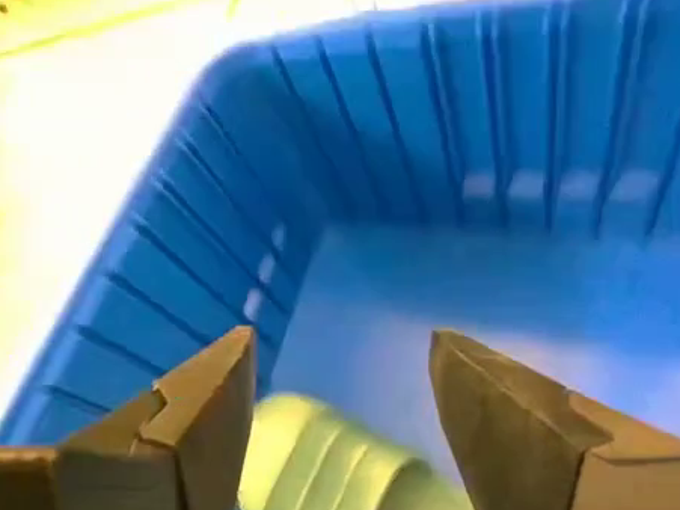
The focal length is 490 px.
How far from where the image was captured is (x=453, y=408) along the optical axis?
94 mm

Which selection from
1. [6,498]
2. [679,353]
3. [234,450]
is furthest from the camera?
[679,353]

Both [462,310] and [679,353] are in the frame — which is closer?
[679,353]

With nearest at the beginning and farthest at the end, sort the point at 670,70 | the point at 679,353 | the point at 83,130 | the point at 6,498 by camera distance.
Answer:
1. the point at 6,498
2. the point at 670,70
3. the point at 679,353
4. the point at 83,130

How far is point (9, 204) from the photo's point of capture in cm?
228.5

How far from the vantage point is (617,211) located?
1.090 ft

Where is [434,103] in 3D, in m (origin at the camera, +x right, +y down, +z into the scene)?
(0.057, -0.093, 0.306)

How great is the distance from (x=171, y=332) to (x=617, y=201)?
11.57 inches

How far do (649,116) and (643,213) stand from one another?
0.255 ft

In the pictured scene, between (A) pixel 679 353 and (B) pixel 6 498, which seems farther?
(A) pixel 679 353

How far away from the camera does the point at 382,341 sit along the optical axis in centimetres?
37.8

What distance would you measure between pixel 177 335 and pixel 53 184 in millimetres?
2367

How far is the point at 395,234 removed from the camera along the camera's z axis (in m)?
0.425

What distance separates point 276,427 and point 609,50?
0.245m

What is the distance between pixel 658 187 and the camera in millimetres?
307

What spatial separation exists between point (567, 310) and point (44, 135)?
9.456 feet

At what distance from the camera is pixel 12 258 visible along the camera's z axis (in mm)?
2055

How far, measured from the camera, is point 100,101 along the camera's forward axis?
8.223 ft

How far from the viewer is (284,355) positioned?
398mm

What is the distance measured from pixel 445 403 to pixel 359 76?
0.828ft

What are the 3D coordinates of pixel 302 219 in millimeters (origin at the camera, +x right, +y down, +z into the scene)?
(-33, -30, 420)

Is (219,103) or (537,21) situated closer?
(537,21)

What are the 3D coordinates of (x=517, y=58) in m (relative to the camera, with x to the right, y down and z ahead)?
(0.093, -0.104, 0.266)
